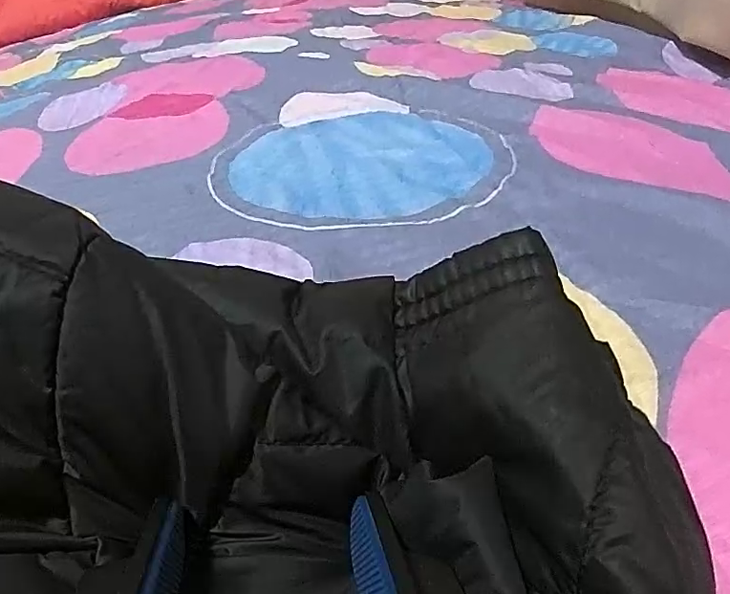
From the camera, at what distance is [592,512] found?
9.3 cm

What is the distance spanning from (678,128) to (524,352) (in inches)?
13.21

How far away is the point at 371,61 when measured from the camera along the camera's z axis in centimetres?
48.2

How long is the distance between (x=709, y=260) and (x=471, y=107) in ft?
0.657

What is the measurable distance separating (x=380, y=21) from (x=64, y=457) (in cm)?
67.6

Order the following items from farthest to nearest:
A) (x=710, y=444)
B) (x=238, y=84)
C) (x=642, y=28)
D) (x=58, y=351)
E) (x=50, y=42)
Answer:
(x=50, y=42)
(x=642, y=28)
(x=238, y=84)
(x=710, y=444)
(x=58, y=351)

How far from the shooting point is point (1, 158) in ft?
1.221

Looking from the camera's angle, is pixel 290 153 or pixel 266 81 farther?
pixel 266 81

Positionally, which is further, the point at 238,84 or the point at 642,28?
the point at 642,28

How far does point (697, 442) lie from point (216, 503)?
0.135 m

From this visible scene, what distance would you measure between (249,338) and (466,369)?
4.6 cm

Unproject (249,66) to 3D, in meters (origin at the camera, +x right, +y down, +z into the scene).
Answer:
(-0.093, -0.202, 0.475)

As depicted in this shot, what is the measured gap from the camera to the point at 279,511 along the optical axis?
116 mm

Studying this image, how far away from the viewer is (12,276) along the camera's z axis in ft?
0.341

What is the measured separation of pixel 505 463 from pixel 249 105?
0.350 meters

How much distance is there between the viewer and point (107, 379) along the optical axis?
106 mm

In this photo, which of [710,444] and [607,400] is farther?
[710,444]

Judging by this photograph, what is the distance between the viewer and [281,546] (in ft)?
0.367

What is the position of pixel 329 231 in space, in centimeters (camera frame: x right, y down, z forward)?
(-1.5, -2.7, 24.6)

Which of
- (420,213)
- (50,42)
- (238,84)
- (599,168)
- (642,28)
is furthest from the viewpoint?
(50,42)

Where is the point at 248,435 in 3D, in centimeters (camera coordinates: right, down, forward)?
(-2.4, 2.9, 11.7)

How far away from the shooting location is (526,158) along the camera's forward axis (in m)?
0.301

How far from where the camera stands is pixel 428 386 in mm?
120
